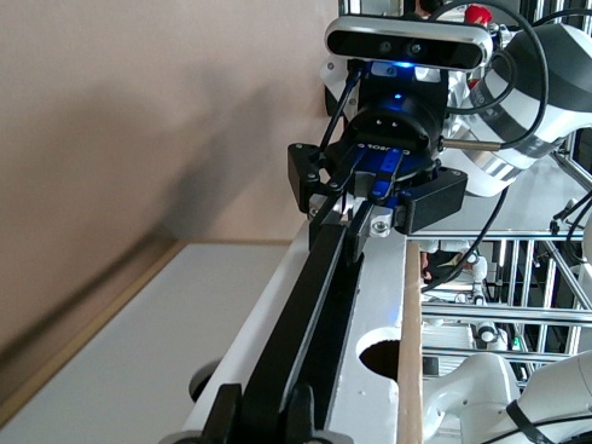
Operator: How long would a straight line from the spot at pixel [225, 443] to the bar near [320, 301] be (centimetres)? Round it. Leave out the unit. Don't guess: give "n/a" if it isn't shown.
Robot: 8
